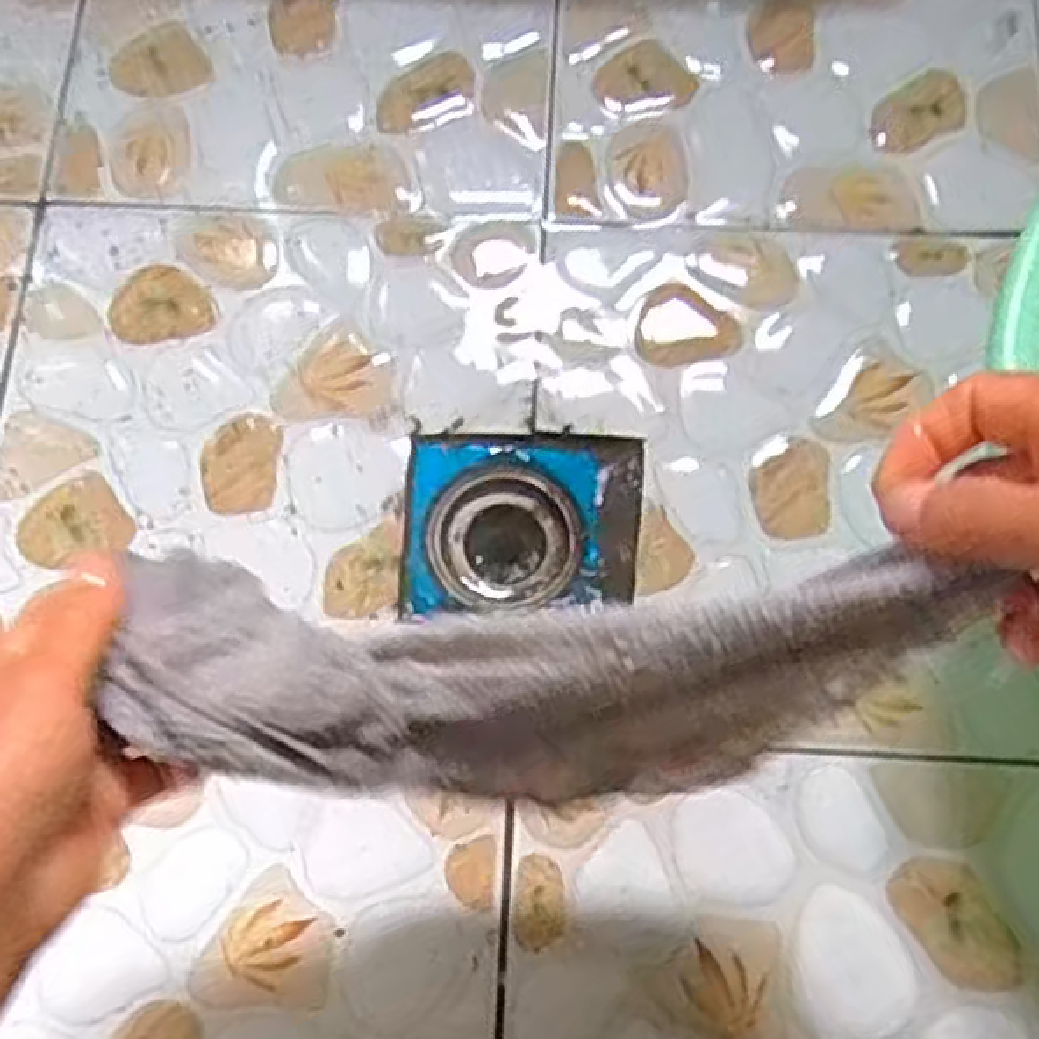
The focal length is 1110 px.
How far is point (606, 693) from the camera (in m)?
0.339
